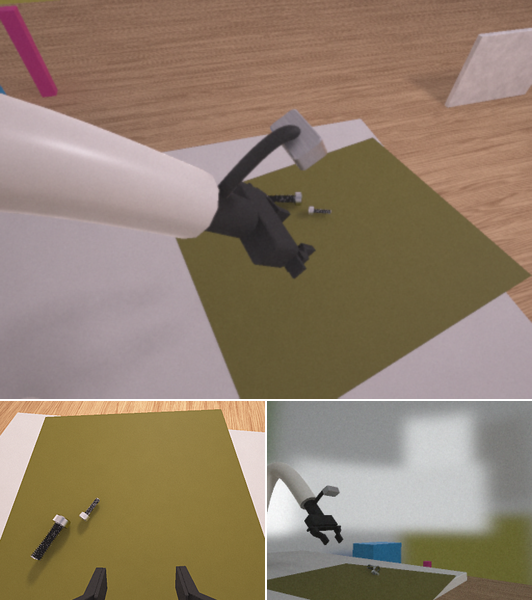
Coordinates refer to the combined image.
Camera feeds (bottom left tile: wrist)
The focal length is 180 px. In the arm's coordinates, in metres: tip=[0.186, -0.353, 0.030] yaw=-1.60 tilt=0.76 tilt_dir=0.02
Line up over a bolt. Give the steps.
Bolt: at (89, 510)
Spot straight below the gripper: (145, 585)
Error right in the picture ≈ -0.083 m
Error up in the picture ≈ 0.106 m
Picture right, in the arm's axes = (cos(yaw), sin(yaw)) = (cos(-1.60), sin(-1.60)) = (-0.029, -1.000)
Picture up, in the arm's axes = (-sin(yaw), cos(yaw)) = (1.000, -0.029)
Move = error right × picture right + error up × picture up = -0.083 × (-0.029, -1.000) + 0.106 × (1.000, -0.029) = (0.108, 0.080) m
New position = tip + move = (0.186, -0.353) + (0.108, 0.080) = (0.294, -0.273) m
Length of the move = √(0.108² + 0.080²) = 0.134 m
Lined up to begin with (within 0.02 m)? 0.134 ≥ 0.02, so no
